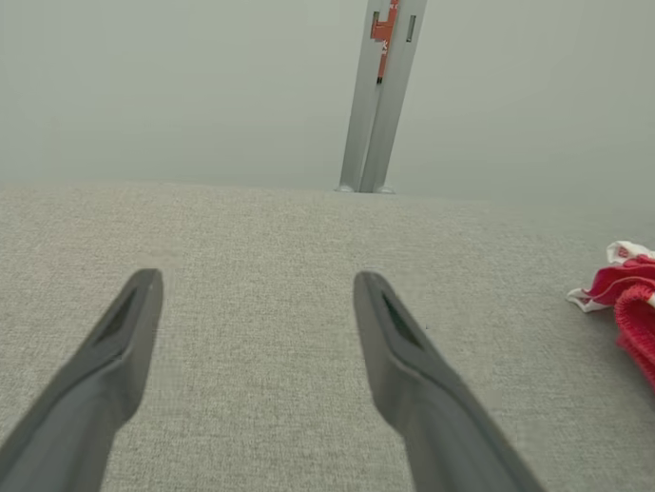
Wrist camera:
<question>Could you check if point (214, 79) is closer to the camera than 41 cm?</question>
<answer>No.</answer>
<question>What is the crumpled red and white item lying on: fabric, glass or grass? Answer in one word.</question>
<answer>Fabric</answer>
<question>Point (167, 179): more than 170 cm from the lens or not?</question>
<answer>No.</answer>
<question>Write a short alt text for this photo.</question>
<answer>A gripper's two grey fingers reach over a plain grey fabric surface, with a red and white cloth off to one side.</answer>
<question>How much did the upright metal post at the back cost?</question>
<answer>Can't tell from the photo.</answer>
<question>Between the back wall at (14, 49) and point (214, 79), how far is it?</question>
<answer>29.3 cm.</answer>
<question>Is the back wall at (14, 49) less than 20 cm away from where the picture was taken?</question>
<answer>No.</answer>
